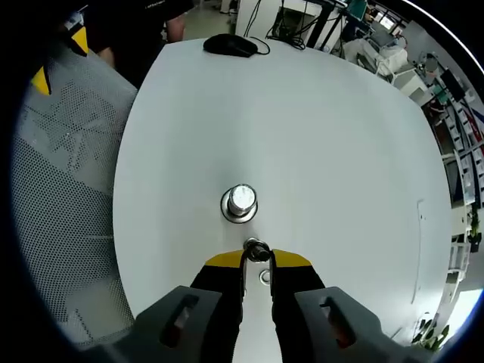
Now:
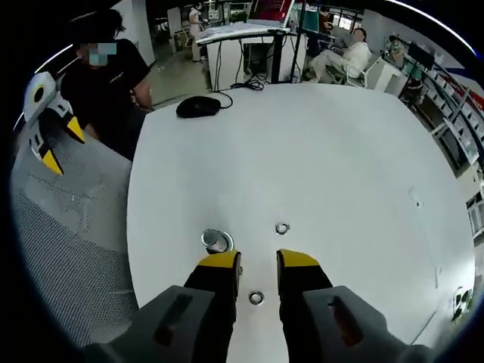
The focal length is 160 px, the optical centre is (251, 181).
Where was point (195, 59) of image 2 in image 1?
[223, 10]
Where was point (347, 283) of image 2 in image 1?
[351, 273]
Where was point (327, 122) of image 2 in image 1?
[362, 104]
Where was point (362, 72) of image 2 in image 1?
[392, 73]
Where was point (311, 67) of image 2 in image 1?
[342, 50]
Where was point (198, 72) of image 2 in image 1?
[222, 24]
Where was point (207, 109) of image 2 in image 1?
[241, 49]
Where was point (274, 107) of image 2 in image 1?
[313, 69]
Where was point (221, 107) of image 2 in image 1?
[257, 51]
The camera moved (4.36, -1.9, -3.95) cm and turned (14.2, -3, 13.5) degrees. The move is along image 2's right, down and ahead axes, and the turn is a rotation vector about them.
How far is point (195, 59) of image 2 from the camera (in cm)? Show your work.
In image 1: (223, 10)
Lens distortion: too large to triangulate
Depth ~ 266.2 cm
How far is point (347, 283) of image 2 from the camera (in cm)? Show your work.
In image 1: (351, 273)
Lens distortion: too large to triangulate
Depth ~ 16.8 cm
